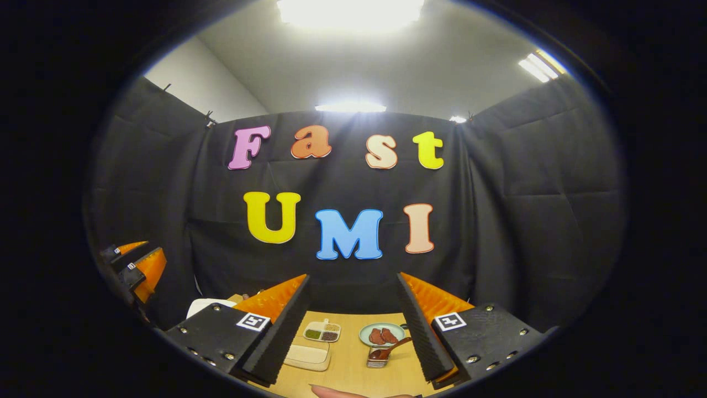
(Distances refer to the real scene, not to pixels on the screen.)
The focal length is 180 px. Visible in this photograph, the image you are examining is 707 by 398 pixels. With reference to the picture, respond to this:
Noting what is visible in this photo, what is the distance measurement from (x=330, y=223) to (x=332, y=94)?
2.70m

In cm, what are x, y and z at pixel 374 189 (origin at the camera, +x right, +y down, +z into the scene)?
(10.4, -8.3, 93.5)

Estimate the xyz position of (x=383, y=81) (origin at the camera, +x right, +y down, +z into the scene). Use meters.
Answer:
(0.440, -2.136, 2.101)

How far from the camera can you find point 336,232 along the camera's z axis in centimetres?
88.8

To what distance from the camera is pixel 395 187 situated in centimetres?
94.6

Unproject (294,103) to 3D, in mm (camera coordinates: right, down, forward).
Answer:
(-1096, -2062, 2622)

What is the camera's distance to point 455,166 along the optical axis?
0.98 meters

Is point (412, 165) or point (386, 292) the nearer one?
point (386, 292)

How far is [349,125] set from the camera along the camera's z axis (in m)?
0.99

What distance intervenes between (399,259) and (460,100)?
3.19 m

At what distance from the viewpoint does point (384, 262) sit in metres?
0.87

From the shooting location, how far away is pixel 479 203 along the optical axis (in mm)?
824

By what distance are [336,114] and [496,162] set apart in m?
1.02

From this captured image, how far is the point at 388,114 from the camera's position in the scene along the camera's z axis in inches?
41.22

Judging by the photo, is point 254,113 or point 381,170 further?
point 254,113

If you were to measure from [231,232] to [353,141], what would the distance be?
3.064ft

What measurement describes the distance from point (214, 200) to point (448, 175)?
1.45 m

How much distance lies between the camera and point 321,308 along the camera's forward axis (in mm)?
815

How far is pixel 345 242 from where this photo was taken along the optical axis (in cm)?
88.4

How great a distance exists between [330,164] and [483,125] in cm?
100.5
